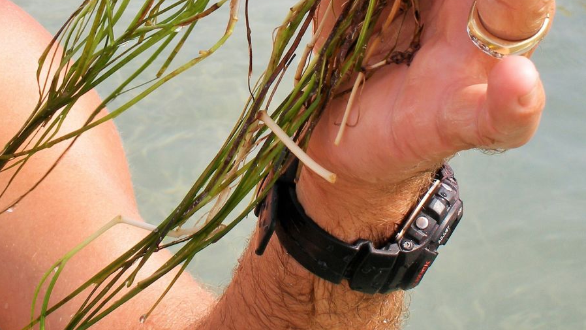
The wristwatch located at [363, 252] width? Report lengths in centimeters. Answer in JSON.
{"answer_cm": 6}

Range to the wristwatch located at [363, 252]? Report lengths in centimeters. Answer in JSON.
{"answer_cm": 45}

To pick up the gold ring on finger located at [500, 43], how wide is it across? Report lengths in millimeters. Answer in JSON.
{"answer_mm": 22}

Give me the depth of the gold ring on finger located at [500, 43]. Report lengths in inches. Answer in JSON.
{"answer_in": 14}

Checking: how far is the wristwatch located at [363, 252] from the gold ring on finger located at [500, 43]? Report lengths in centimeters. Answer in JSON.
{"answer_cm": 12}

